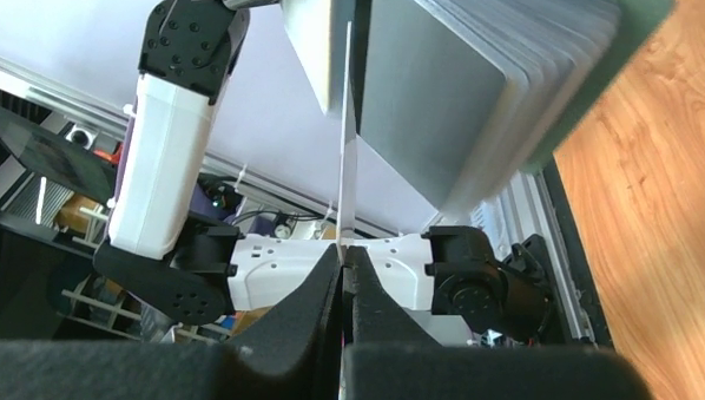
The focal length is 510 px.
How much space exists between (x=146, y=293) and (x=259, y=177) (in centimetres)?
39.7

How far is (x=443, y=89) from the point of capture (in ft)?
0.453

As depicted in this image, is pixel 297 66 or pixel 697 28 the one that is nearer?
pixel 697 28

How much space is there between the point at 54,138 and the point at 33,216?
4.203 metres

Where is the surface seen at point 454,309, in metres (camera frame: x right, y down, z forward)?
(0.098, 0.105, 0.484)

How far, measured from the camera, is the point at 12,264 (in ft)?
13.643

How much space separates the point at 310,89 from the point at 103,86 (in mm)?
315

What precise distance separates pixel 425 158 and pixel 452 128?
2.7 cm

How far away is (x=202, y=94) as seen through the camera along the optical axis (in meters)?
0.369

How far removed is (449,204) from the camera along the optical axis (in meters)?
0.181

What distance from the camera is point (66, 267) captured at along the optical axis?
432.4 centimetres

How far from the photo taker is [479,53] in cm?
11.9

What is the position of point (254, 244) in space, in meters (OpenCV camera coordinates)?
(-0.097, 0.044, 0.508)

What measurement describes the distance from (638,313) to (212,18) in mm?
418

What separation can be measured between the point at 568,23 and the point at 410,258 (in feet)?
1.258

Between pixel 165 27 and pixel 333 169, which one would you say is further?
pixel 333 169

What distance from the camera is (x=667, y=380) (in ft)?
1.268

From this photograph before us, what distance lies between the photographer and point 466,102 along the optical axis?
134 mm

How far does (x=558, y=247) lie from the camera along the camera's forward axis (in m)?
0.572

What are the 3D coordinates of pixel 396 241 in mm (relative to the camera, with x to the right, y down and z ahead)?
(45, 41, 506)

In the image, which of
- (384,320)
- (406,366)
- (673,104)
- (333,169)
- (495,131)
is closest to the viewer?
(406,366)

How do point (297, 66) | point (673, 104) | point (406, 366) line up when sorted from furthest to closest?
point (297, 66), point (673, 104), point (406, 366)
